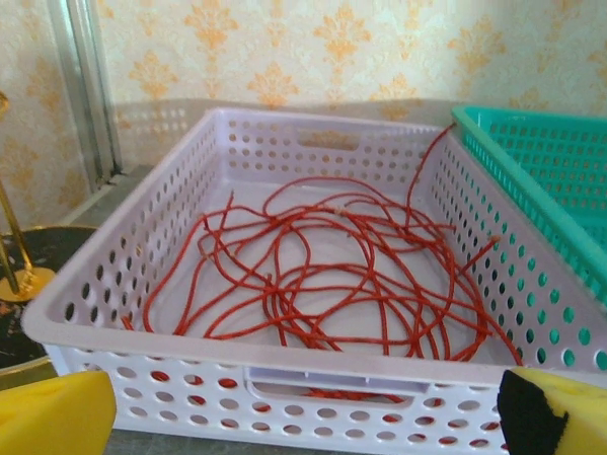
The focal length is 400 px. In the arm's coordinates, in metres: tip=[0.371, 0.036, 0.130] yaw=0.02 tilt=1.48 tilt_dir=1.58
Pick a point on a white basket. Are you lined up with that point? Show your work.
White basket: pixel (246, 152)
Going straight down, the gripper lands: below the picture
Gap right in the picture ≈ -0.055 m
Gap up in the picture ≈ 0.371 m
Picture right, in the arm's axes = (cos(yaw), sin(yaw)) = (cos(0.02), sin(0.02)) = (1.000, 0.020)
Picture up, in the arm's axes = (-sin(yaw), cos(yaw)) = (-0.020, 1.000)
Move = gap right * picture right + gap up * picture up = -0.055 * (1.000, 0.020) + 0.371 * (-0.020, 1.000) = (-0.062, 0.370) m
Target = tip + move = (0.371, 0.036) + (-0.062, 0.370) = (0.309, 0.406) m
Distance to move = sqrt((-0.062)^2 + 0.370^2) = 0.375 m
Lined up (within 0.02 m)? 0.375 >= 0.02, so no
